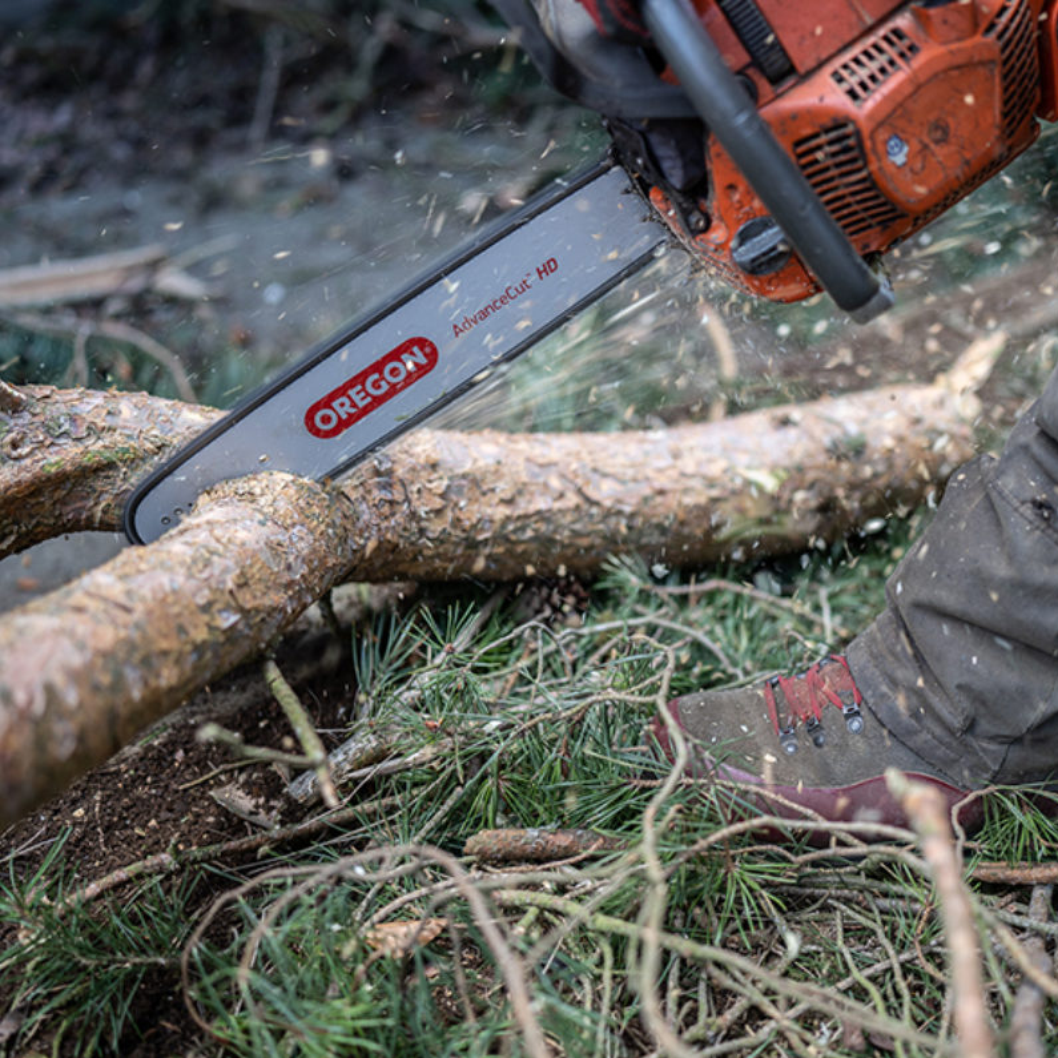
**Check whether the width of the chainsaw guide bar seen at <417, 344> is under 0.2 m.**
Yes.

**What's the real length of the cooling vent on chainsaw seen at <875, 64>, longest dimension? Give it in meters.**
0.049 m.

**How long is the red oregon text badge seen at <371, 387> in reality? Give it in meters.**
0.099 m.

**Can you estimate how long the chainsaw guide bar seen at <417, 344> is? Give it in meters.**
0.402 m.

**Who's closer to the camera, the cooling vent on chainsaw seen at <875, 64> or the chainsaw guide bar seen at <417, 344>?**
The cooling vent on chainsaw.

